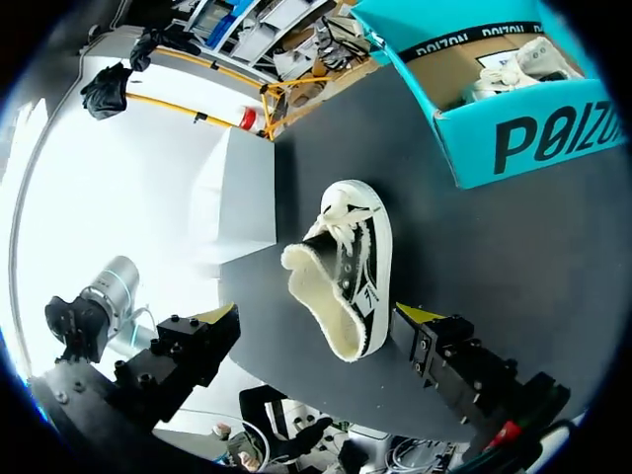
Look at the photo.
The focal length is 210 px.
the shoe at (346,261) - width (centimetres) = 13.7
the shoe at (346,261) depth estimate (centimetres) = 22.7
